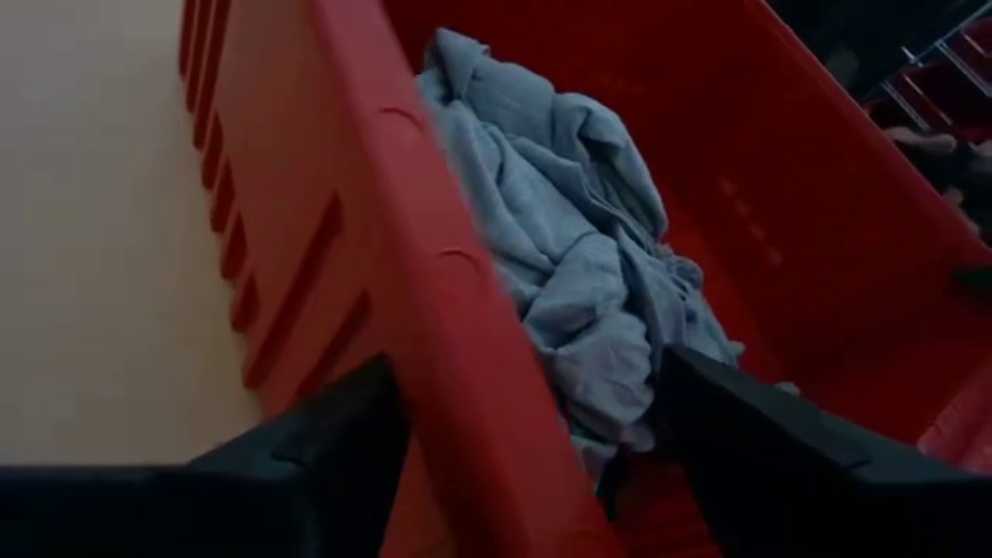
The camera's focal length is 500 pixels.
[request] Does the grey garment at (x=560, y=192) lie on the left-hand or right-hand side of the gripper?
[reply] right
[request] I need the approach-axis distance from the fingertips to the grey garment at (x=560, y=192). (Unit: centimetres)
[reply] 19.7
